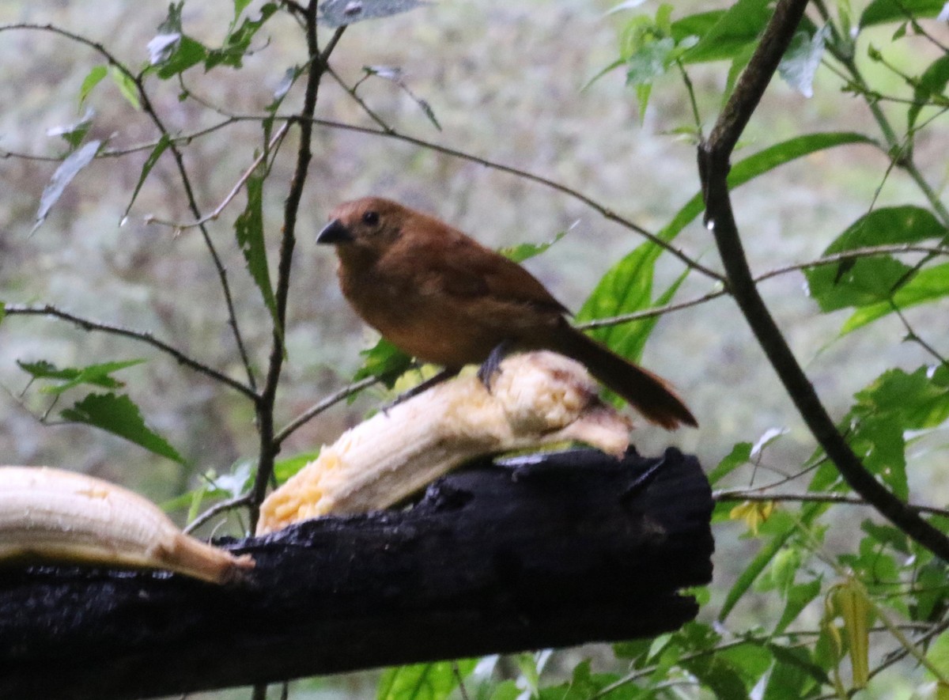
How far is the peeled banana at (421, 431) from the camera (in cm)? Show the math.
Edges: (258, 510), (632, 426)
Actual size ≈ 14.3 cm
Size in the image = √((632 - 258)² + (510 - 426)²) = 383 px
Focal length ≈ 11750 px
Distance = focal length · actual size / size in the image = 11750 · 14.3 / 383 = 438.7 cm
